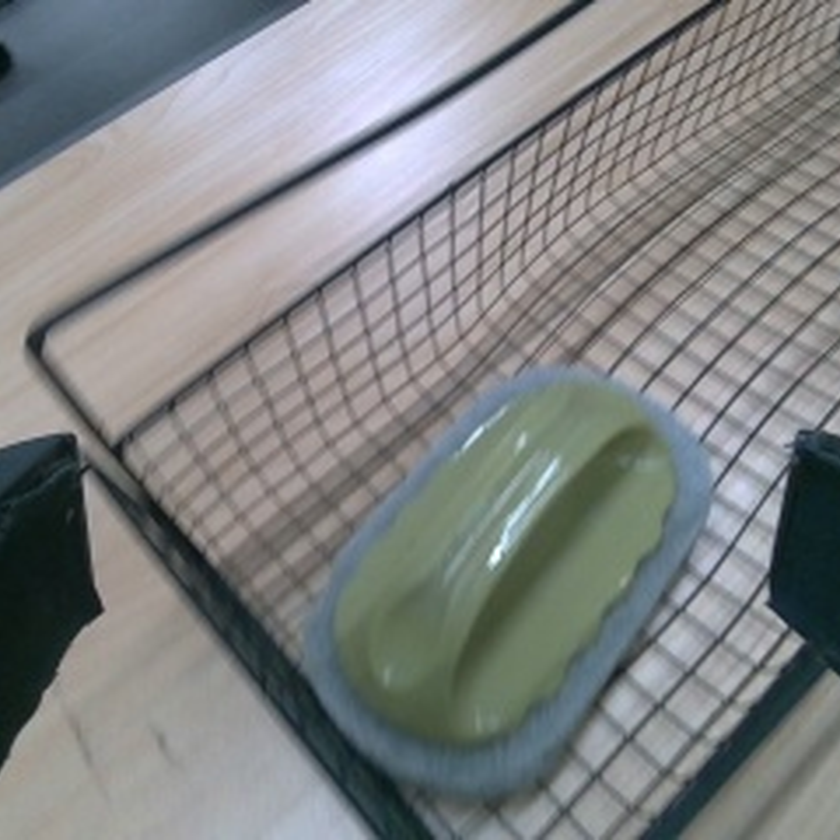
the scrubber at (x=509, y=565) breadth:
7.8 cm
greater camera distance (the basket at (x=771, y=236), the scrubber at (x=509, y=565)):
The basket
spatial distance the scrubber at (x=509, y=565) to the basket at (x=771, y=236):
19.2 cm
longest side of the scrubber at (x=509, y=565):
12.8 cm
